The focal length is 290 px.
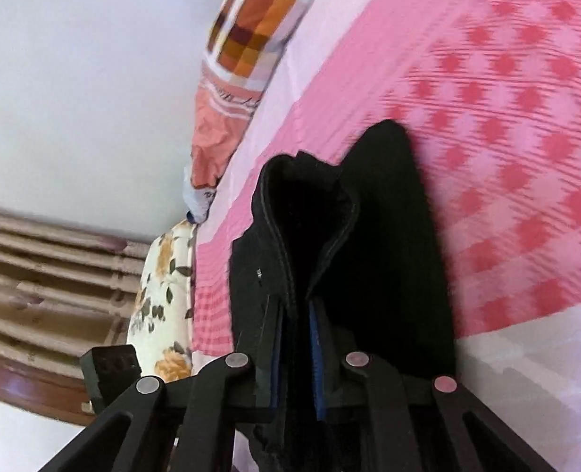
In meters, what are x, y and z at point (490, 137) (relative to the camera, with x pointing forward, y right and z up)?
(0.107, 0.094, 0.046)

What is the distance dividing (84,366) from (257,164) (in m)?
0.380

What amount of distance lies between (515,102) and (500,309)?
9.3cm

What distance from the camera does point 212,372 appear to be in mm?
74

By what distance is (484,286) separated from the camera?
10.5 cm

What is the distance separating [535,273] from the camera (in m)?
0.083

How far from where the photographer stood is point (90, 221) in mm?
1139

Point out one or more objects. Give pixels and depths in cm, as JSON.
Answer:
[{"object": "pants", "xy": [370, 237], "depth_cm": 15.7}, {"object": "floral cushion", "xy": [164, 299], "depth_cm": 87.3}]

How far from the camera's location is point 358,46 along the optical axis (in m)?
0.220

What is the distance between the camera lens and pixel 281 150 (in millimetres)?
359

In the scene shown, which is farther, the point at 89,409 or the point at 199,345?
the point at 89,409

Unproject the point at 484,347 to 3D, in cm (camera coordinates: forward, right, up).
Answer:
(9.8, 8.3, -4.9)

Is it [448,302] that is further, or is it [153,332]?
[153,332]

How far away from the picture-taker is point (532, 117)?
0.278 feet

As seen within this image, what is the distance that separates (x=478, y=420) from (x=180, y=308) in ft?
2.943

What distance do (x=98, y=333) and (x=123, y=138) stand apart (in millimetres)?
894

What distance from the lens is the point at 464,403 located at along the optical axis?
0.056 m

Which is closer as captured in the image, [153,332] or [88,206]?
[153,332]
